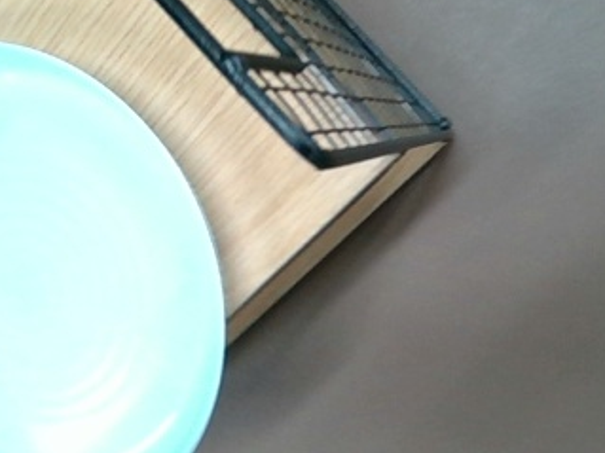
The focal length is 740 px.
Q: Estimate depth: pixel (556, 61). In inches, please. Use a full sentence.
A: In this image, the depth of pixel (556, 61) is roughly 14.6 inches.
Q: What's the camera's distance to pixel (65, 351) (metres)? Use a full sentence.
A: From the viewpoint of this photo, pixel (65, 351) is 0.289 metres away.
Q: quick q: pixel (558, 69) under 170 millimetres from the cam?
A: no
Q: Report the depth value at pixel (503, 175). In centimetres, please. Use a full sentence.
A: Pixel (503, 175) appears at a camera distance of 38.8 centimetres.
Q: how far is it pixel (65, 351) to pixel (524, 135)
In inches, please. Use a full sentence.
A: Taking depth into account, pixel (65, 351) and pixel (524, 135) are 9.8 inches apart.
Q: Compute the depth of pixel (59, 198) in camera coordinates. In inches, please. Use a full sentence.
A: Pixel (59, 198) has a depth from the camera of 10.9 inches.
